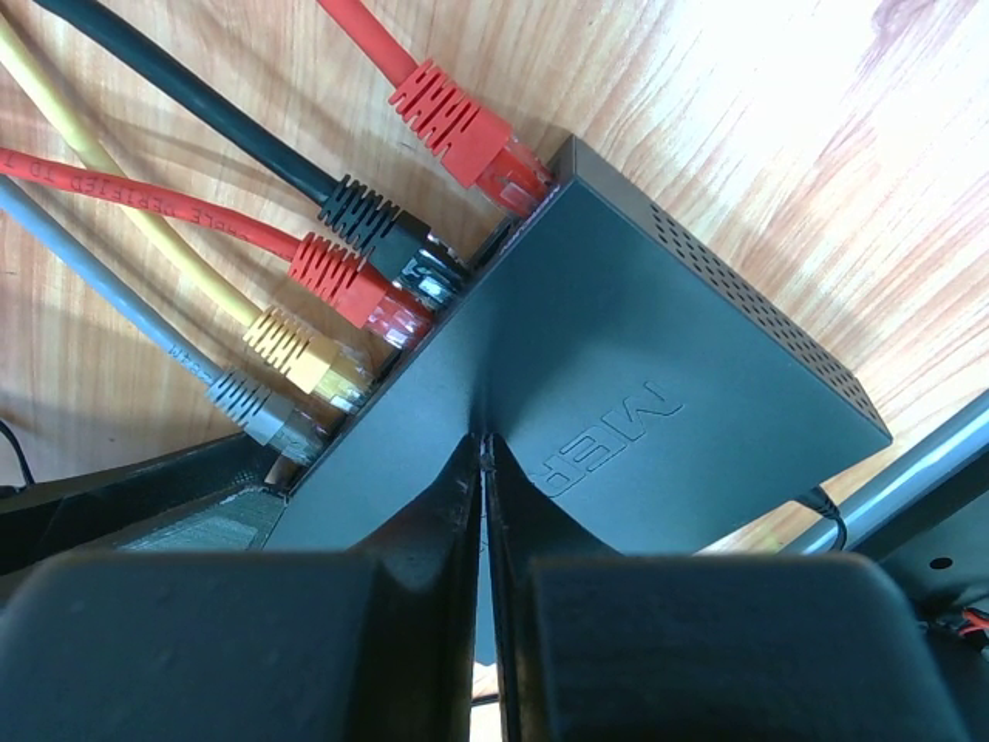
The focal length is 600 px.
Q: Guess the length of the red plug at (328, 269).
A: 0.034 m.
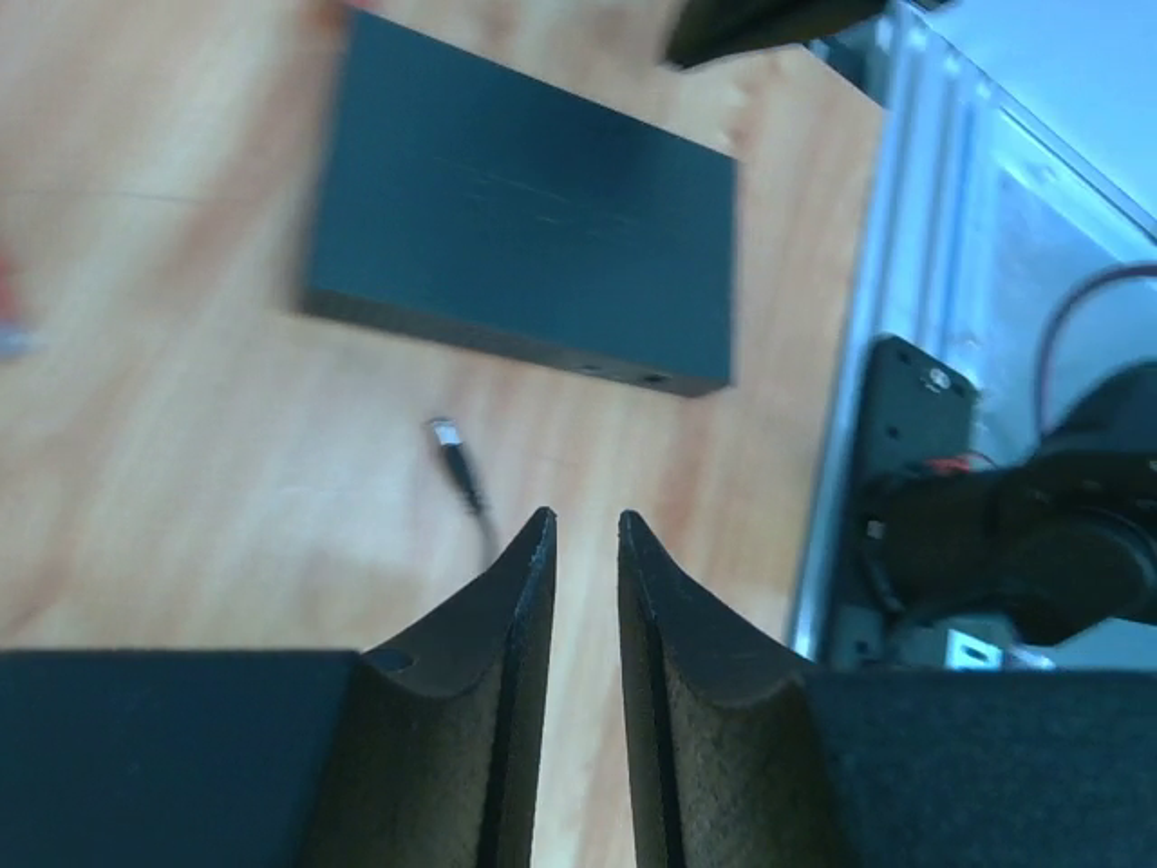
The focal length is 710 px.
Q: Guess the length of the matte black switch box at (503, 216).
A: 0.153 m.
